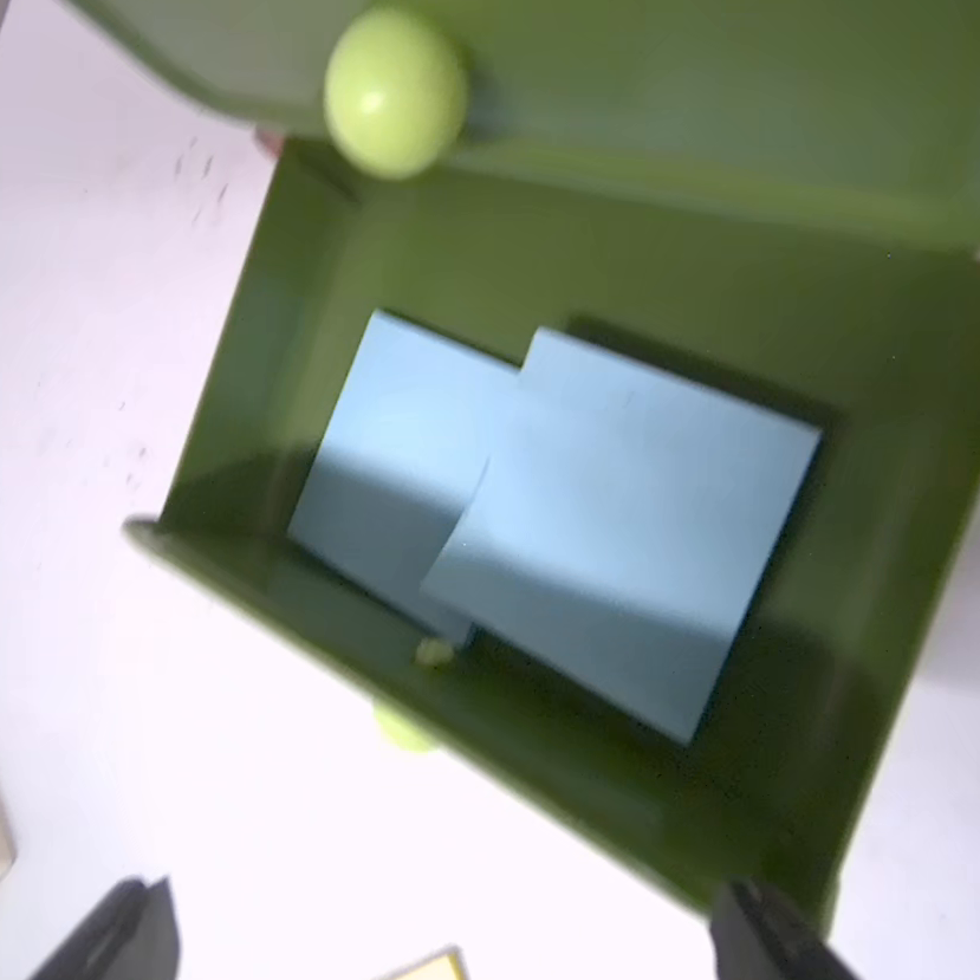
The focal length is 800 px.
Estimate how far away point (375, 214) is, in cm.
26.4
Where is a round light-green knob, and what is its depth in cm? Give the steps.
Pixel: (398, 70)
Endpoints: (330, 57), (457, 133)
Size in pixels = sqrt((457 - 330)^2 + (133 - 57)^2) = 148 px
True size: about 2.4 cm
Depth = focal length * true size / size in pixels = 800 * 2.4 / 148 = 13.0 cm
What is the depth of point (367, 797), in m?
0.312
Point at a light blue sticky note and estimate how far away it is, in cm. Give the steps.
Pixel: (620, 527)
Endpoints: (554, 666), (677, 377)
Size in pixels = sqrt((677 - 554)^2 + (666 - 377)^2) = 314 px
True size: about 7.6 cm
Depth = focal length * true size / size in pixels = 800 * 7.6 / 314 = 19.4 cm
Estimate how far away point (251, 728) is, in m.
0.346
